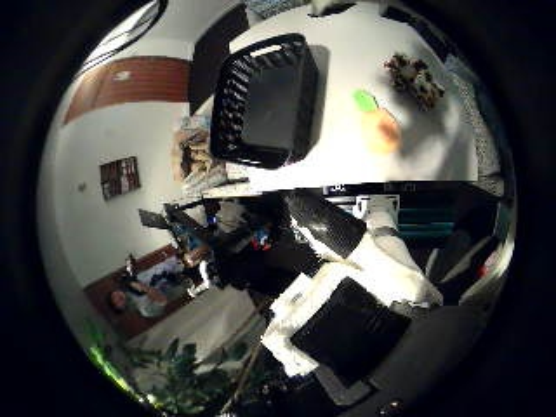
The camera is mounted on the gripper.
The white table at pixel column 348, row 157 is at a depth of 0.304 meters.
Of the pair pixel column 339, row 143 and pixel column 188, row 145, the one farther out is pixel column 188, row 145.
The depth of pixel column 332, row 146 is 0.318 meters.
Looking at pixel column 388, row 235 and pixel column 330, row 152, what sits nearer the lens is pixel column 388, row 235.
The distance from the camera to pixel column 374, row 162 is 0.271 meters.
